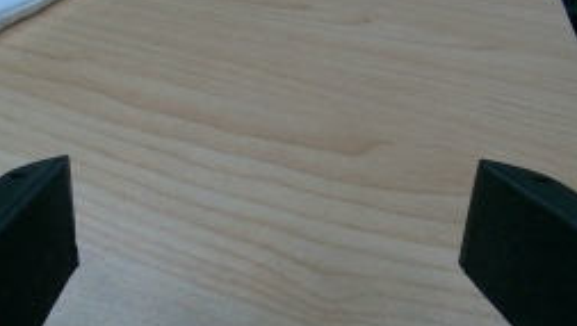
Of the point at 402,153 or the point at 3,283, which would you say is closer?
the point at 3,283

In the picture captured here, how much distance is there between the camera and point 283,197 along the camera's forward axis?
165 millimetres

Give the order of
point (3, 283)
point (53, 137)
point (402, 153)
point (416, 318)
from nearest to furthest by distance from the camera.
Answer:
point (3, 283) → point (416, 318) → point (53, 137) → point (402, 153)

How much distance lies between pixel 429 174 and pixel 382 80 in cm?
5.7

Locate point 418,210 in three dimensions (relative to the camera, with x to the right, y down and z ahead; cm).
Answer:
(4.2, 1.6, 17.1)

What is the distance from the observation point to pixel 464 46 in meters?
0.258

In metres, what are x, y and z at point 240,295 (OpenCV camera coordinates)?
(-0.013, 0.036, 0.137)

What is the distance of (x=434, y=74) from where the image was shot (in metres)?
0.235

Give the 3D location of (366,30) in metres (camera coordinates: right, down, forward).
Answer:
(0.038, -0.067, 0.256)

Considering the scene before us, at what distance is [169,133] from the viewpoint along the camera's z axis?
17.9cm

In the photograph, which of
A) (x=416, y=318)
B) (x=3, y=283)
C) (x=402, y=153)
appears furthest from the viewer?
(x=402, y=153)

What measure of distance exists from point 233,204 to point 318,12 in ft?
0.472

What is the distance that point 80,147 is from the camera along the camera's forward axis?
0.546 feet

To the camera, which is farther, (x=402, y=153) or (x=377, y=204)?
(x=402, y=153)

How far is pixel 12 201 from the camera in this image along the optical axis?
0.071 m

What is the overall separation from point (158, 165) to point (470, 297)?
0.105m

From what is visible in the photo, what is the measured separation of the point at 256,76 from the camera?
213 millimetres

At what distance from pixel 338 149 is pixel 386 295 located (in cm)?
6.0

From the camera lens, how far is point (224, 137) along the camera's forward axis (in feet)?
0.595

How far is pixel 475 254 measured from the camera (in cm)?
10.2

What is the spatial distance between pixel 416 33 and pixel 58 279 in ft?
0.736

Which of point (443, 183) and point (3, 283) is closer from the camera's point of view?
point (3, 283)

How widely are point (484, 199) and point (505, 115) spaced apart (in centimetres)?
13.6
